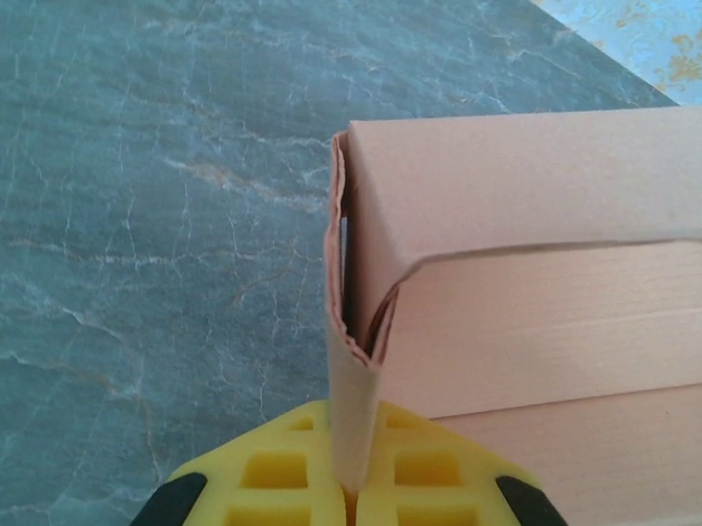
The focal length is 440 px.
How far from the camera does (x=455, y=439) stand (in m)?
0.074

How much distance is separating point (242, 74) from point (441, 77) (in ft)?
0.445

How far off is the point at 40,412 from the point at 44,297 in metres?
0.042

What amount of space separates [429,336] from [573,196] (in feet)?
0.202

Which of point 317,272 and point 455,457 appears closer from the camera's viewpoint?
point 455,457

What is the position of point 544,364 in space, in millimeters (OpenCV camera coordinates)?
(58, 30, 131)

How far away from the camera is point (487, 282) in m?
0.108

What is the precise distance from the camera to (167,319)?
175 mm

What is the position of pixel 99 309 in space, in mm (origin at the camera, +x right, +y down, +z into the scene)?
(-97, 18, 167)

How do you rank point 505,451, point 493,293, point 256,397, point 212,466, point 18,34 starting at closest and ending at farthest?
1. point 212,466
2. point 493,293
3. point 505,451
4. point 256,397
5. point 18,34

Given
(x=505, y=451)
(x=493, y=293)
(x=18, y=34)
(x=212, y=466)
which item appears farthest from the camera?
(x=18, y=34)

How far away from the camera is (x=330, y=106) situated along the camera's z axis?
0.250 meters

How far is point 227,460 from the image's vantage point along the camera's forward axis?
2.66 inches

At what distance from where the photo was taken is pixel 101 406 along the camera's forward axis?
15.6 centimetres

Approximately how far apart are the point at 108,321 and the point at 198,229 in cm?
5.3

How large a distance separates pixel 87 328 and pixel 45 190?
61mm

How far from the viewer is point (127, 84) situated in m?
0.208

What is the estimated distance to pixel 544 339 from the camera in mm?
125

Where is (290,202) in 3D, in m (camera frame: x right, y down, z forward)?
(-0.030, -0.030, 0.217)

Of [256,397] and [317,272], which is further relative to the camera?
[317,272]

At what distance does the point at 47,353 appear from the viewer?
0.511 ft

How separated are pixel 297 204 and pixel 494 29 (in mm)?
241
